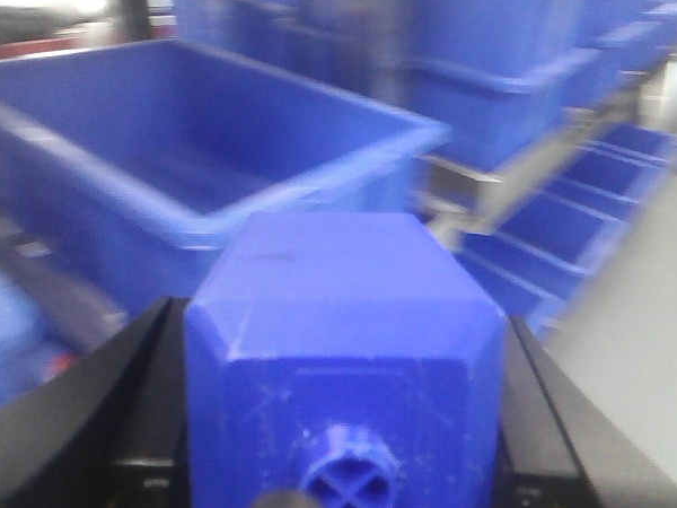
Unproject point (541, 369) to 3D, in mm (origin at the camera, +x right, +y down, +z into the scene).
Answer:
(35, 20, 97)

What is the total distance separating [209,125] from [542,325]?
842 mm

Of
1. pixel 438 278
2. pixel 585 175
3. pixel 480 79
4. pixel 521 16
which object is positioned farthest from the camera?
pixel 585 175

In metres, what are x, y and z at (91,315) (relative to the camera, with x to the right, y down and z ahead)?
(-0.245, 0.061, 0.553)

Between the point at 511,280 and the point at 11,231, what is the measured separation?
1052mm

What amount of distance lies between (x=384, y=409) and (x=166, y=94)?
0.864 meters

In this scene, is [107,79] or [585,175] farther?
[585,175]

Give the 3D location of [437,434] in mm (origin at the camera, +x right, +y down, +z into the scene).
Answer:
(13, 24, 75)

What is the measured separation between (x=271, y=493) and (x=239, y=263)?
0.118 feet

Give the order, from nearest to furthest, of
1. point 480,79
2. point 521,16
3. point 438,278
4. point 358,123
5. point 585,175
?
point 438,278 < point 358,123 < point 521,16 < point 480,79 < point 585,175

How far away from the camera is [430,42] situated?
2.614 ft

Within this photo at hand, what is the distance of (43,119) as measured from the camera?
2.365ft

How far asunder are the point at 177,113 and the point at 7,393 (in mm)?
587

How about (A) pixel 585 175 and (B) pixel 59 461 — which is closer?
(B) pixel 59 461

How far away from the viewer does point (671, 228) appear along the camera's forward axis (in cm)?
235.3

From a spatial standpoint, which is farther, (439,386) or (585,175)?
(585,175)

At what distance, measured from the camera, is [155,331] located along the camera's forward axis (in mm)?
104

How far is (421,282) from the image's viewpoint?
8.6 centimetres

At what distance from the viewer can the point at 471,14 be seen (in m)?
0.757

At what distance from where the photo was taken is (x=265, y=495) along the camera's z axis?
0.074m

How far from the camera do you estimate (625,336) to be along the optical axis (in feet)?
5.748

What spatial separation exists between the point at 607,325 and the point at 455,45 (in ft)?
4.363

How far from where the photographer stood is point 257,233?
0.355 ft
